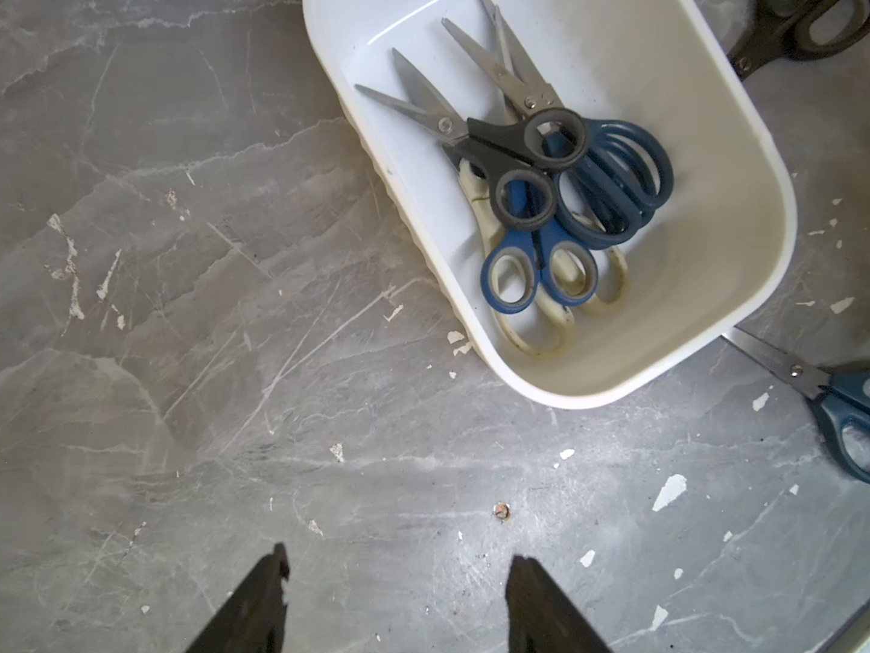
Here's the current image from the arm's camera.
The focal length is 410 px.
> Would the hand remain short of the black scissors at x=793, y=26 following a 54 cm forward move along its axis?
no
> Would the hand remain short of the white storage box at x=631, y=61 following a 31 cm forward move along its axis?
no
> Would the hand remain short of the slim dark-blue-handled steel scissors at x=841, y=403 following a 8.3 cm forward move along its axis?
yes
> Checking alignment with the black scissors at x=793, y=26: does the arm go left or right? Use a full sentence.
Compared with the jaws, the black scissors at x=793, y=26 is off to the right.
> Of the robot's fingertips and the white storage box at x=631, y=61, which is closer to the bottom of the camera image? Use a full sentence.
The robot's fingertips are closer to the bottom edge than the white storage box at x=631, y=61.
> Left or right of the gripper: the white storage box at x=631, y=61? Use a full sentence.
With the gripper as reference, the white storage box at x=631, y=61 sits to the right.
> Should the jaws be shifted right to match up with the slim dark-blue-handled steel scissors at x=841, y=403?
yes
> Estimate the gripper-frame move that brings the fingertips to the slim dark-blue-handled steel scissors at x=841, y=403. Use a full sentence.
In the end effector's own frame, reaching the slim dark-blue-handled steel scissors at x=841, y=403 takes a move of 27.1 cm right, 4.8 cm down and 14.1 cm forward.
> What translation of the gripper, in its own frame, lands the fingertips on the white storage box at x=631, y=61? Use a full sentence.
The hand-frame displacement from the fingertips to the white storage box at x=631, y=61 is 13.3 cm right, 12.1 cm up and 20.3 cm forward.
